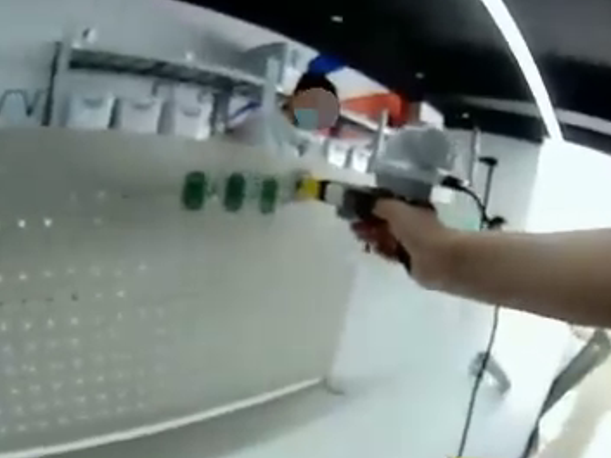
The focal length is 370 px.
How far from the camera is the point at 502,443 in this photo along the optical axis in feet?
1.652

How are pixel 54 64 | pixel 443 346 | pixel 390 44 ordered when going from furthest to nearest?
1. pixel 390 44
2. pixel 54 64
3. pixel 443 346

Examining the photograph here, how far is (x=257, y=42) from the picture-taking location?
318.2 centimetres

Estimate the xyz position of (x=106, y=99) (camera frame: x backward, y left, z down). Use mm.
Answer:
(-1859, 1116, -824)

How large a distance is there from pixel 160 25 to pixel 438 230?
3.031 meters

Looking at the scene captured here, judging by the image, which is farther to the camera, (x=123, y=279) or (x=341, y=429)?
(x=341, y=429)

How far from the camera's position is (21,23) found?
1754 mm

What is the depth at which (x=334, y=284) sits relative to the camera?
0.587 metres

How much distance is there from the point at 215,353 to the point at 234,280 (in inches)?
3.98

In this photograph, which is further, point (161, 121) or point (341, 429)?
point (161, 121)

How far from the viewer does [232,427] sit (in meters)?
0.449

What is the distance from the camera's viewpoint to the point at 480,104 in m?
4.514

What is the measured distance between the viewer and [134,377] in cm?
37.0

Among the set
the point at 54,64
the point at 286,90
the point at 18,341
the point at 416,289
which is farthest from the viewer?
the point at 286,90

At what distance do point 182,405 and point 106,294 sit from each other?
19.9 cm

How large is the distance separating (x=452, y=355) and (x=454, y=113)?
504.0 centimetres

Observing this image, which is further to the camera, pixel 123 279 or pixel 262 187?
pixel 262 187

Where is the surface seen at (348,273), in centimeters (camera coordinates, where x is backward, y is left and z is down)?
(-60.9, -7.3, 7.3)

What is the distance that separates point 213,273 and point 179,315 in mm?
64

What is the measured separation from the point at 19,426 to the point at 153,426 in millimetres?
180

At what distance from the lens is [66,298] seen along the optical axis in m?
0.302

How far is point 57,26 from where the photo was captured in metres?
1.962

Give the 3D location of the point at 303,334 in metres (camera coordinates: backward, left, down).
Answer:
(-0.563, 0.001, 0.165)
